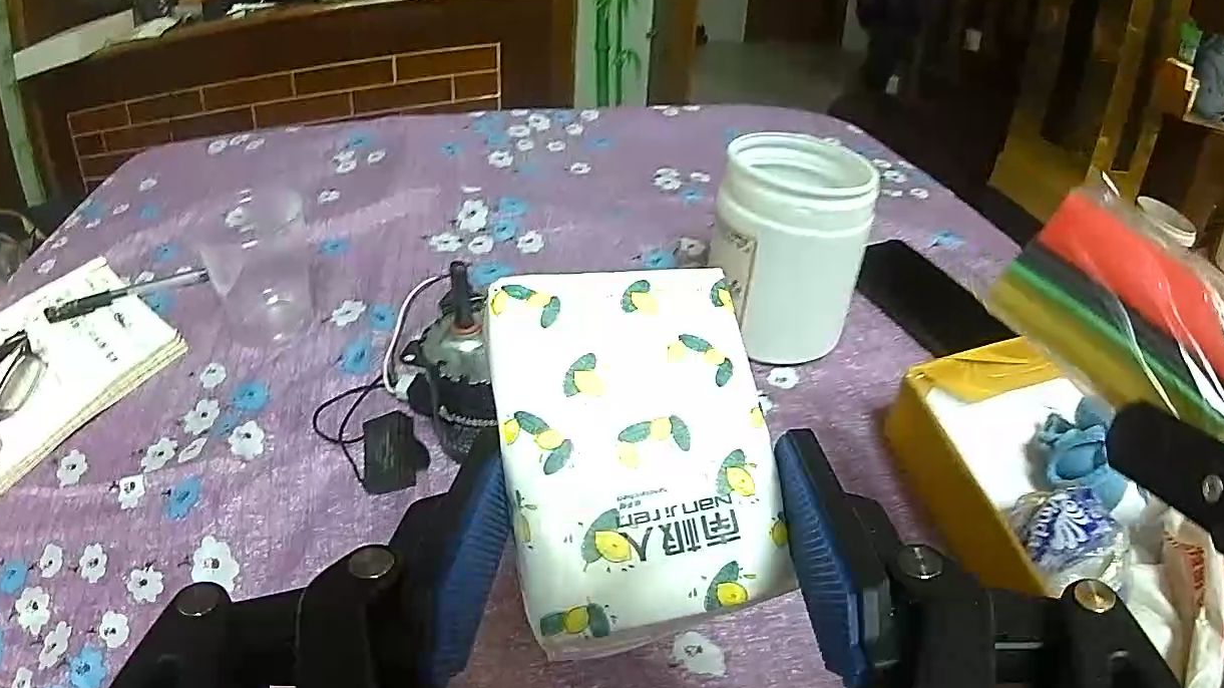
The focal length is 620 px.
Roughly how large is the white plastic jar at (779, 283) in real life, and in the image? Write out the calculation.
Physical size ≈ 12.1 cm
Endpoints: (764, 364), (809, 135)
Size in pixels = sqrt((809 - 764)^2 + (364 - 135)^2) = 233 px
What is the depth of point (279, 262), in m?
0.275
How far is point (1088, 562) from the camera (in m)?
0.158
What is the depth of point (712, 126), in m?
0.590
